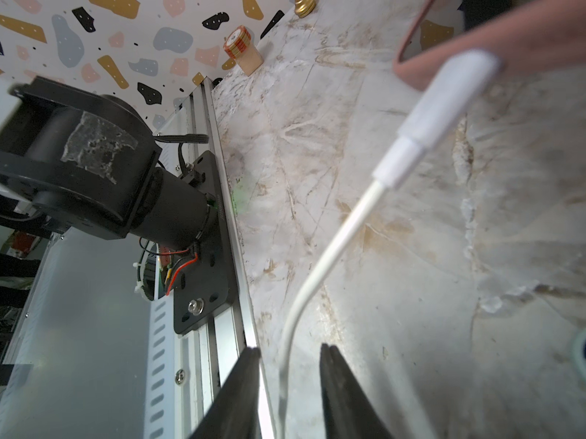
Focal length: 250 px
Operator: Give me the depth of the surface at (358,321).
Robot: It's about 14.7 centimetres away.
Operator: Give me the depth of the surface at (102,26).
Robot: It's about 36.7 centimetres away.
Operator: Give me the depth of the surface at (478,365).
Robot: It's about 11.2 centimetres away.
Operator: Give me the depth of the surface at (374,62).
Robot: It's about 22.5 centimetres away.
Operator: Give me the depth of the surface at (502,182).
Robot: It's about 13.3 centimetres away.
